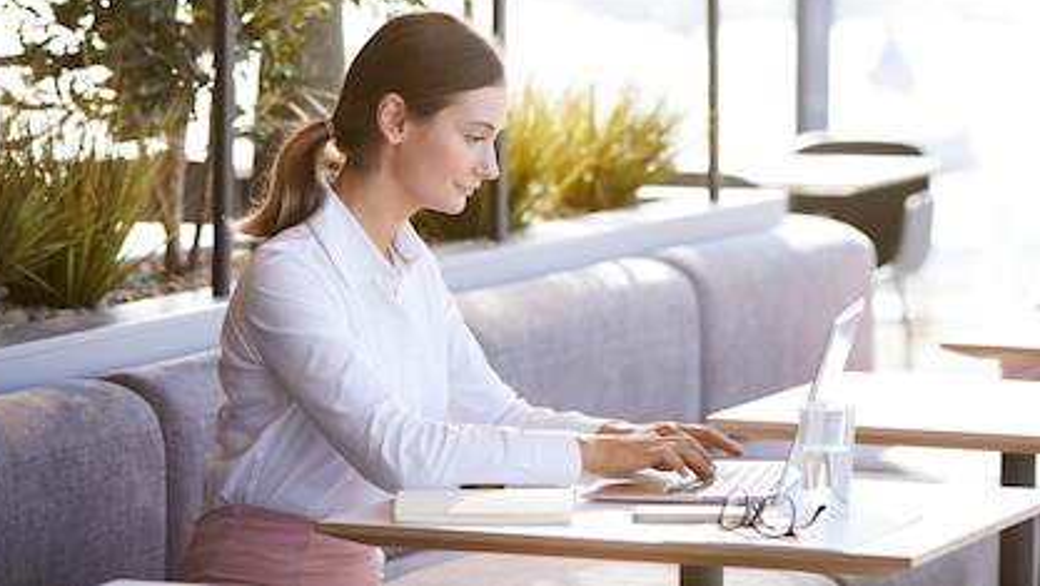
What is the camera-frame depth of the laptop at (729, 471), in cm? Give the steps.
Edge pixels: (589, 496), (866, 301)
Physical size parallel to the image plane ≈ 41.4 cm
Apparent size = √((866 − 589)² + (496 − 301)²) = 339 px
Focal length ≈ 3740 px
Distance from the camera = focal length × physical size ÷ apparent size = 3740 × 41.4 ÷ 339 = 456.7 cm
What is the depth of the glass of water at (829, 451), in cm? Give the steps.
Edge pixels: (838, 400), (830, 516)
Physical size parallel to the image plane ≈ 13.6 cm
Apparent size = √((838 − 830)² + (516 − 400)²) = 116 px
Distance from the camera = focal length × physical size ÷ apparent size = 3740 × 13.6 ÷ 116 = 438.5 cm
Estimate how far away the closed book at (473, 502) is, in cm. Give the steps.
Edge pixels: (392, 504), (577, 504)
Physical size parallel to the image plane ≈ 21.3 cm
Apparent size = 577 − 392 = 185 px
Distance from the camera = focal length × physical size ÷ apparent size = 3740 × 21.3 ÷ 185 = 430.6 cm
